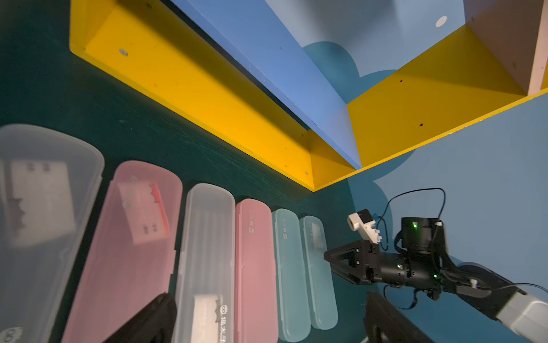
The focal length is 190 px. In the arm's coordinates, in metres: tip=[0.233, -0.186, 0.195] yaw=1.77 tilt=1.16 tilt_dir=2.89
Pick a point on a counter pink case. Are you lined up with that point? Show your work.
Counter pink case: at (128, 268)
Going straight down, the gripper lands at: (154, 298)
Gap right in the image ≈ -0.032 m
Gap up in the image ≈ 0.026 m
Image right, in the arm's axes = (cos(yaw), sin(yaw)) = (cos(1.77), sin(1.77)) = (-0.198, 0.980)
Image up, in the arm's axes = (-sin(yaw), cos(yaw)) = (-0.980, -0.198)
Move = gap right × image right + gap up × image up = -0.032 × (-0.198, 0.980) + 0.026 × (-0.980, -0.198) = (-0.019, -0.037) m
Target = tip + move = (0.233, -0.186) + (-0.019, -0.037) = (0.214, -0.223) m
Distance to move = √((-0.019)² + (-0.037)²) = 0.042 m
Lined up (within 0.02 m)? 0.042 ≥ 0.02, so no
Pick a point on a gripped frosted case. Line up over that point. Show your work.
Gripped frosted case: at (52, 166)
Going straight down, the gripper lands at: (154, 298)
Gap right in the image ≈ -0.118 m
Gap up in the image ≈ 0.104 m
Image right, in the arm's axes = (cos(yaw), sin(yaw)) = (cos(1.77), sin(1.77)) = (-0.198, 0.980)
Image up, in the arm's axes = (-sin(yaw), cos(yaw)) = (-0.980, -0.198)
Move = gap right × image right + gap up × image up = -0.118 × (-0.198, 0.980) + 0.104 × (-0.980, -0.198) = (-0.079, -0.136) m
Target = tip + move = (0.233, -0.186) + (-0.079, -0.136) = (0.154, -0.322) m
Distance to move = √((-0.079)² + (-0.136)²) = 0.157 m
Already lined up (within 0.02 m)? 0.157 ≥ 0.02, so no
